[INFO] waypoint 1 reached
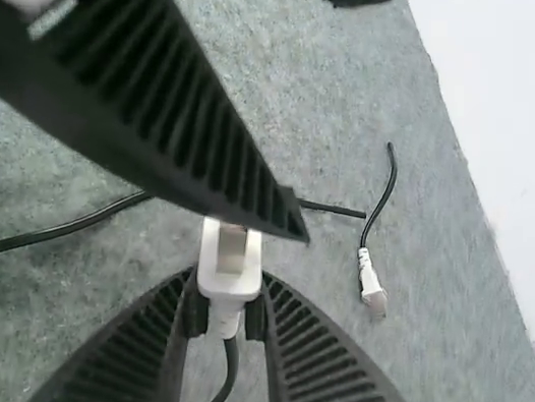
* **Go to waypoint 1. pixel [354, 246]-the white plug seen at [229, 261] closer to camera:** the white plug seen at [229, 261]
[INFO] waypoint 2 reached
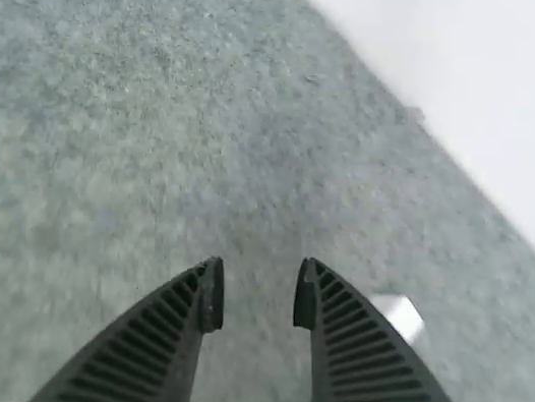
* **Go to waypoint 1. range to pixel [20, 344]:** 208 millimetres
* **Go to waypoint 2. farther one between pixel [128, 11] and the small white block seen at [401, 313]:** the small white block seen at [401, 313]
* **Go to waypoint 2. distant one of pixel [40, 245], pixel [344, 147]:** pixel [344, 147]
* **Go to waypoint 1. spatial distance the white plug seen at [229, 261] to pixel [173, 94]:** 62 millimetres
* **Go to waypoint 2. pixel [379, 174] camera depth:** 310 millimetres
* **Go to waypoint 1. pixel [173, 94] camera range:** 62 millimetres
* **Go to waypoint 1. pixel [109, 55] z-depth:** 55 millimetres
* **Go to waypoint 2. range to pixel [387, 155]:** 316 millimetres
